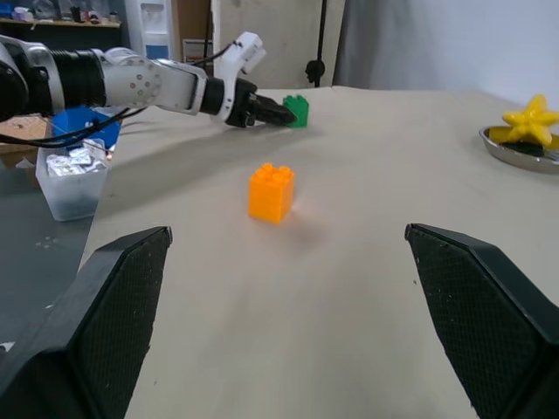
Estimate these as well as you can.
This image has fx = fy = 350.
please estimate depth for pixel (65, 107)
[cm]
Maybe 35.1 cm.
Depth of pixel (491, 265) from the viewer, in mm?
The camera is 72 mm from pixel (491, 265).
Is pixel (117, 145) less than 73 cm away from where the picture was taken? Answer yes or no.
Yes
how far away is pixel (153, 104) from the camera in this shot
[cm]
I'd say 41.8 cm.
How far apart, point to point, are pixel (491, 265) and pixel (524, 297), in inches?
Straight line: 0.4 in.
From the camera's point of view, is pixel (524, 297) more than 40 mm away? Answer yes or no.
Yes
